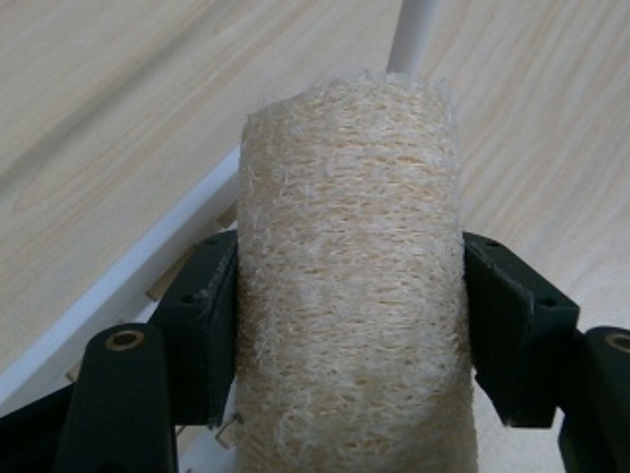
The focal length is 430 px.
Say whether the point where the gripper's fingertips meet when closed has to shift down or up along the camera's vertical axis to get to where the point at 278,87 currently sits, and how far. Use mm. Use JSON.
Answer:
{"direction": "up", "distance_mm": 65}

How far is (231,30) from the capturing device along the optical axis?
0.173 metres

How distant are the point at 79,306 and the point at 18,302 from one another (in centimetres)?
3.1

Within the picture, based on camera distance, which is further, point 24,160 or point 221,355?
point 24,160

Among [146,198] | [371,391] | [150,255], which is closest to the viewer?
[371,391]

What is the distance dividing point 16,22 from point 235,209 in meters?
0.124

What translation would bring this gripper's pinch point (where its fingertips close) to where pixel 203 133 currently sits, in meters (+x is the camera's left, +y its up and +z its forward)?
(0.049, 0.045, 0.042)

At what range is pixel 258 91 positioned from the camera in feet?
0.536

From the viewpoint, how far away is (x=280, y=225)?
7.0cm

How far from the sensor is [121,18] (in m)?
0.173

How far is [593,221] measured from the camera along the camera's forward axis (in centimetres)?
15.0

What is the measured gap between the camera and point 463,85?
0.554ft

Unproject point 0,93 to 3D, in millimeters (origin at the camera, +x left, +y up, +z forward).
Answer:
(118, 54, 157)

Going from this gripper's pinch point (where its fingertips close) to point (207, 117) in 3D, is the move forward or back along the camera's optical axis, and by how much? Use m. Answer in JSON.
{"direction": "forward", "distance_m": 0.044}

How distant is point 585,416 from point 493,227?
3.68 inches

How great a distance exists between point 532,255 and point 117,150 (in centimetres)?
14.9

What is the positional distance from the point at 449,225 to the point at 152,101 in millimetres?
130

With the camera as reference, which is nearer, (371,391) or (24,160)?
(371,391)

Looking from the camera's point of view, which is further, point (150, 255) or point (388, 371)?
point (150, 255)

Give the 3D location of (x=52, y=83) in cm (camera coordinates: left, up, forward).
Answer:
(10.0, 5.8, 16.0)

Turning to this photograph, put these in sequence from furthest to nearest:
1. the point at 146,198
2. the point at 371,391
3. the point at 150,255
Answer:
the point at 146,198
the point at 150,255
the point at 371,391

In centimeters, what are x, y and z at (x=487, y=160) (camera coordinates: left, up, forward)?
(-6.3, 2.8, 15.7)

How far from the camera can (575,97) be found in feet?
0.556

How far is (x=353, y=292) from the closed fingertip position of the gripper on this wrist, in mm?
49

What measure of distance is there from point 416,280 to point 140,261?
0.085 metres

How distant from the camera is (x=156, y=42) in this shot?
169 millimetres

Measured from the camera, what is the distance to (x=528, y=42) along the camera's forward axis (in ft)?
0.585
